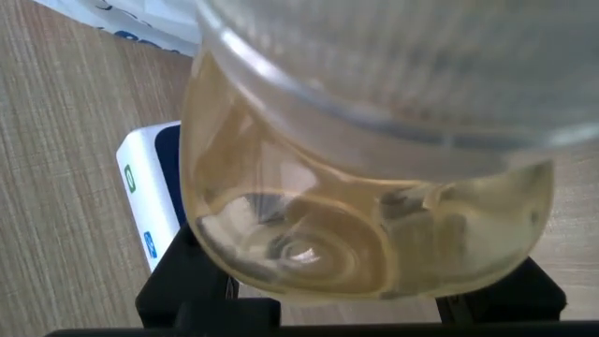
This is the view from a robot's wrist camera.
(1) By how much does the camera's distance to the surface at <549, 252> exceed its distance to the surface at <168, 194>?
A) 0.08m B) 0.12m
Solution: B
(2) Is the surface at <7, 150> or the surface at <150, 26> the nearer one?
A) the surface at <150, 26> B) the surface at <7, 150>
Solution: B
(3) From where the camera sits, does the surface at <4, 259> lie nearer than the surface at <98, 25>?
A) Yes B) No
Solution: A
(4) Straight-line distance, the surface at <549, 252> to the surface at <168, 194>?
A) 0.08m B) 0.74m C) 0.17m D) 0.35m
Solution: D
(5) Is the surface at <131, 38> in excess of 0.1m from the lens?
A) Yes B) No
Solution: A
